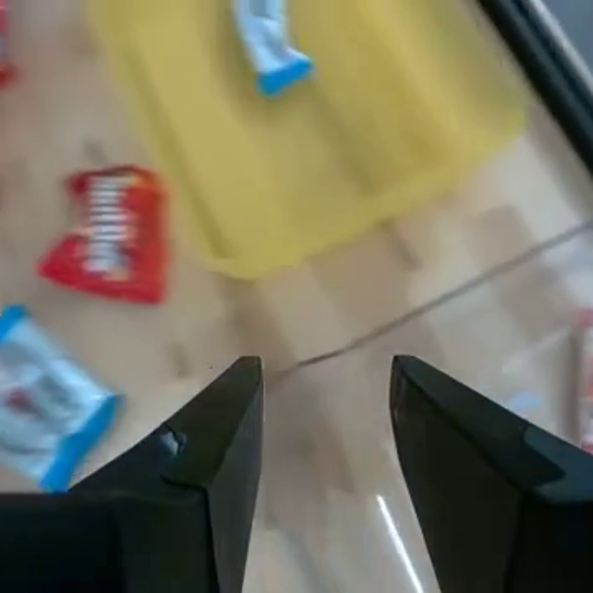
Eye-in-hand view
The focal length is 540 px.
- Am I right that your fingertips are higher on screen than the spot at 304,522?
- Yep.
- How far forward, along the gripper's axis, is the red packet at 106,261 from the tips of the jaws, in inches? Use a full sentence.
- Depth-wise, along the approach, the red packet at 106,261 lies in front of the fingers by 7.7 in.
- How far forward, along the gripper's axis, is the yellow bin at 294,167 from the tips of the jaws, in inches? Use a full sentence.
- Depth-wise, along the approach, the yellow bin at 294,167 lies in front of the fingers by 9.6 in.
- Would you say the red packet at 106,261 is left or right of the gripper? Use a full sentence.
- To bring the tool in line with the red packet at 106,261, nudge it left.
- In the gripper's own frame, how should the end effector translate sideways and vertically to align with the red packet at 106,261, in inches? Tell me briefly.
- Move 4.5 in left and 1.3 in down.
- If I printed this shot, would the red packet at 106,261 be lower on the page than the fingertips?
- Nope.
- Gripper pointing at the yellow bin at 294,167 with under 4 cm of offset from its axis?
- yep
